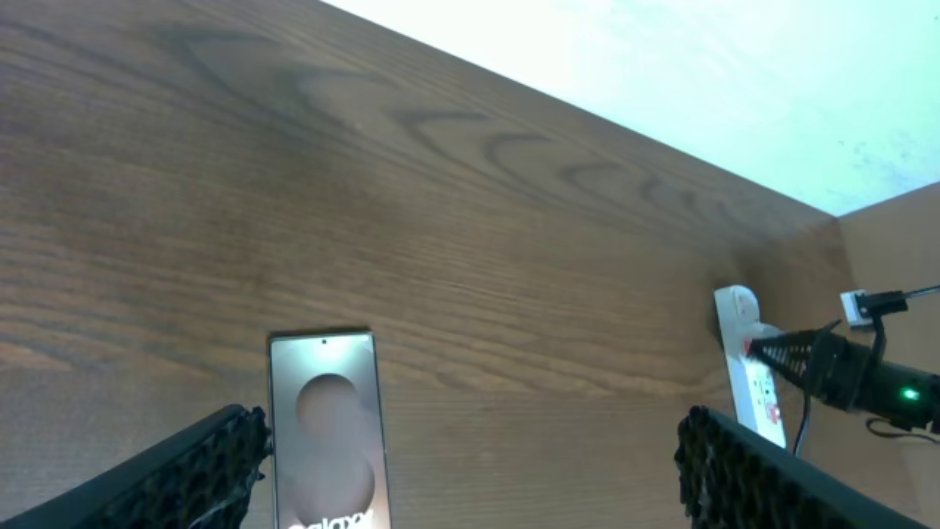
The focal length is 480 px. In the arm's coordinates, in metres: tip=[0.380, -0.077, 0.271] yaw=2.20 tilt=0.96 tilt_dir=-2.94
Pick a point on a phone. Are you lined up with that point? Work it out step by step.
Phone: pixel (331, 485)
Spot straight below the gripper: (255, 447)
Gap right in the picture ≈ 0.051 m
Gap up in the picture ≈ -0.023 m
Picture right, in the arm's axes = (cos(yaw), sin(yaw)) = (cos(2.20), sin(2.20)) = (-0.589, 0.808)
Picture up, in the arm's axes = (-sin(yaw), cos(yaw)) = (-0.808, -0.589)
Move = gap right × picture right + gap up × picture up = 0.051 × (-0.589, 0.808) + (-0.023) × (-0.808, -0.589) = (-0.011, 0.055) m
New position = tip + move = (0.380, -0.077) + (-0.011, 0.055) = (0.369, -0.022) m
Length of the move = √((-0.011)² + 0.055²) = 0.056 m
Lined up (within 0.02 m)? 0.056 ≥ 0.02, so no
